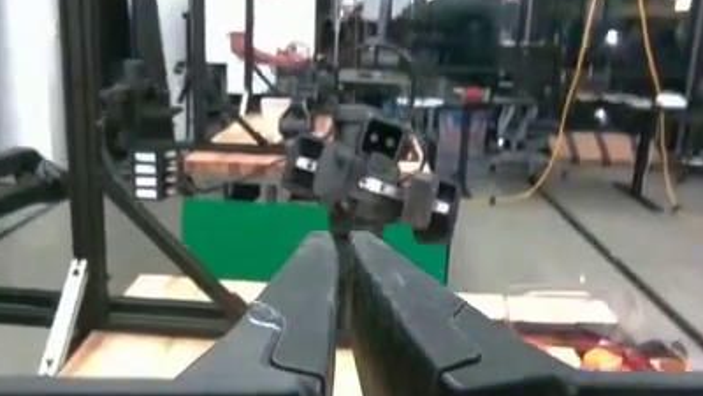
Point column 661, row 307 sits 3.0 metres from the camera.
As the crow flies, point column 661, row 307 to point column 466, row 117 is 2.1 metres.
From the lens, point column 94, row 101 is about 0.7 metres away.
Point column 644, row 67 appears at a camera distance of 4.7 metres.
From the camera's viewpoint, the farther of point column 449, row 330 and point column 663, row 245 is point column 663, row 245.
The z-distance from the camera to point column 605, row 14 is 4.5 metres.
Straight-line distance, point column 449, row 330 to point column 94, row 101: 0.7 metres.
